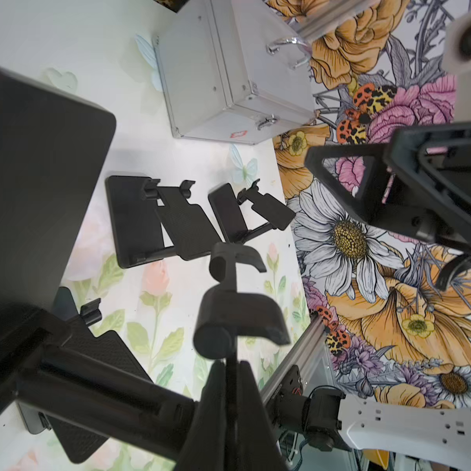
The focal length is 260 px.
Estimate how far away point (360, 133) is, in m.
0.664
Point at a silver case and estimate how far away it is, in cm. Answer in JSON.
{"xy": [231, 74], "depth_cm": 36.6}
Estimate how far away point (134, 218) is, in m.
0.364
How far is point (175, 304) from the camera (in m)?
0.403
